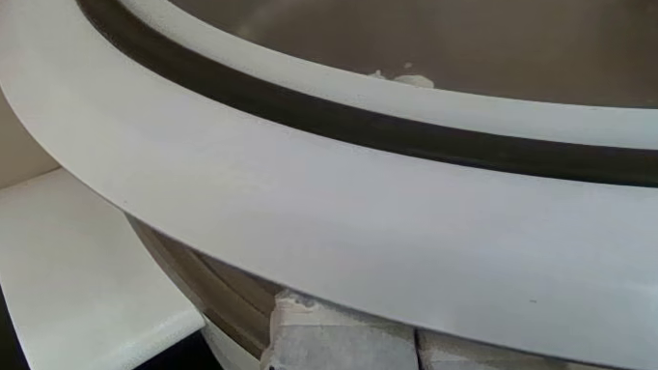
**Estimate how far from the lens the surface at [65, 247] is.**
17.8 centimeters.

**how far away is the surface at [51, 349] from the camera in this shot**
16.5 centimeters.

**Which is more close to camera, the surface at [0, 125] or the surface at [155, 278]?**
The surface at [155, 278].

